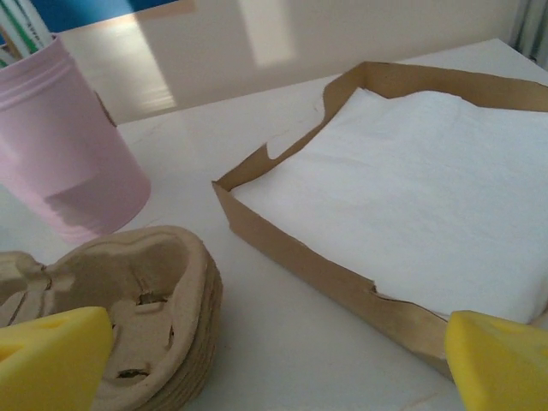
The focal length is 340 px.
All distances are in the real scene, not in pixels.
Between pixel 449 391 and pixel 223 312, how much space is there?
14.2 centimetres

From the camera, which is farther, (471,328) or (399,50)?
(399,50)

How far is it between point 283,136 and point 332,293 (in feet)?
0.686

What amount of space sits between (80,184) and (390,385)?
27.6 centimetres

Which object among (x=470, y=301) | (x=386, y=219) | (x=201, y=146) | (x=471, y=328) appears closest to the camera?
(x=471, y=328)

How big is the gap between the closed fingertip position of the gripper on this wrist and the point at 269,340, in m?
0.129

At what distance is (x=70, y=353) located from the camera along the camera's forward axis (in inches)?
3.05

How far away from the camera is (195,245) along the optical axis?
190 millimetres

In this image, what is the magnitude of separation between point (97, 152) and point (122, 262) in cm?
12.9

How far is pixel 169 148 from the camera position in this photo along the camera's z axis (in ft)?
1.341

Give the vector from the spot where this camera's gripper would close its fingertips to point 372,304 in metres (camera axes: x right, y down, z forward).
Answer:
(0.051, 0.018, 0.081)

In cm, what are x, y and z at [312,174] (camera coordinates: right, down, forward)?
(3.3, -2.5, 27.4)

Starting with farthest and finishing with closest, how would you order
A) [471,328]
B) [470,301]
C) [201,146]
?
[201,146], [470,301], [471,328]

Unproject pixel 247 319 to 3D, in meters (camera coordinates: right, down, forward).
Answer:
(-0.017, 0.077, 0.226)

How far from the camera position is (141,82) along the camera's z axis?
1.542 ft

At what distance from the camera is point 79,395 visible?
3.19 inches

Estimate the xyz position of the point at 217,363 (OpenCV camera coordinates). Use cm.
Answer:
(-3.5, 9.9, 21.0)

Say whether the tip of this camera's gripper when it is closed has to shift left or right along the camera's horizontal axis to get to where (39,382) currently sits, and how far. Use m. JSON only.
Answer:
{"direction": "left", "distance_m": 0.049}

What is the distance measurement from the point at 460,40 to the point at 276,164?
0.326 meters

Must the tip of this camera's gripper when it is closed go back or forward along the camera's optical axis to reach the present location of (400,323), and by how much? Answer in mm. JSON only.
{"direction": "forward", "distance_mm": 76}

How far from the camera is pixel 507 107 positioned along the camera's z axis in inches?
10.46

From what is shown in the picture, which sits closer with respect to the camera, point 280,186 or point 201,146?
point 280,186

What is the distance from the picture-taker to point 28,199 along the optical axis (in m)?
0.286

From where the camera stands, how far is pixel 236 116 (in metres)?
0.429

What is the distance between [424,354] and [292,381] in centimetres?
7.4

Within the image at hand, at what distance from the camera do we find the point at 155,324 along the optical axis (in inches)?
8.17
